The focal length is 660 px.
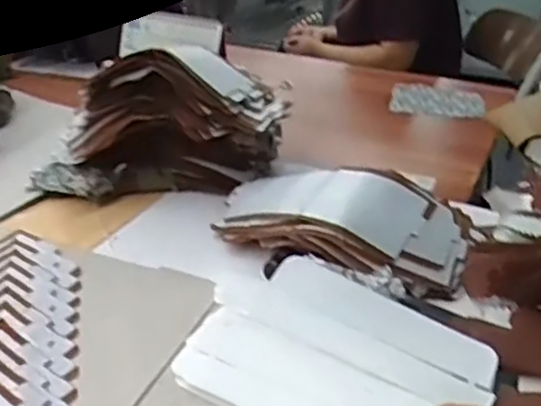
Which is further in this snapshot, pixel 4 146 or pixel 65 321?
pixel 4 146

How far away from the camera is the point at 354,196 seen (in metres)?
0.777

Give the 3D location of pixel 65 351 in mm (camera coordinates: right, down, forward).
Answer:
(-190, 137, 607)

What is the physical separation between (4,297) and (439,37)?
1.429m

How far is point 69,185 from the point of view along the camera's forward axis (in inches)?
33.13

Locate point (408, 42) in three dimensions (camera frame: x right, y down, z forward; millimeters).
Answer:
(362, -419, 1750)

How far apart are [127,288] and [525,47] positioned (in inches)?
59.76

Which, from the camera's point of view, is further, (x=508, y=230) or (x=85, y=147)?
(x=85, y=147)

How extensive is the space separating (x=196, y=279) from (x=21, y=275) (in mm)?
187

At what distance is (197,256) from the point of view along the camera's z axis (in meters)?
0.756

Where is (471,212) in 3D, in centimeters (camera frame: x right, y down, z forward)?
(25.7, 1.2, 85.9)

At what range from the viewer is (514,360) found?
23.98 inches

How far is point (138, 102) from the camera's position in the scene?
859 mm

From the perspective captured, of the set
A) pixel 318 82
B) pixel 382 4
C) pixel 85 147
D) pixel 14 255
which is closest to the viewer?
pixel 14 255

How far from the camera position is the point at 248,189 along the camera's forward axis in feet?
2.791

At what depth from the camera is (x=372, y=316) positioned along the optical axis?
622mm

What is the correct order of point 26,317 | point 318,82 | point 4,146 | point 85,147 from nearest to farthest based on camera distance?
point 26,317, point 85,147, point 4,146, point 318,82

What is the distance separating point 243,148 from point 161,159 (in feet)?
0.360

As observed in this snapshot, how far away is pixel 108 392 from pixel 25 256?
0.788ft

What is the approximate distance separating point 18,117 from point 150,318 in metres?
0.613

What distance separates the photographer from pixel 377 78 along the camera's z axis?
1.742m

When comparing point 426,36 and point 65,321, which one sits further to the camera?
point 426,36

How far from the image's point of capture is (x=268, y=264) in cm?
72.4
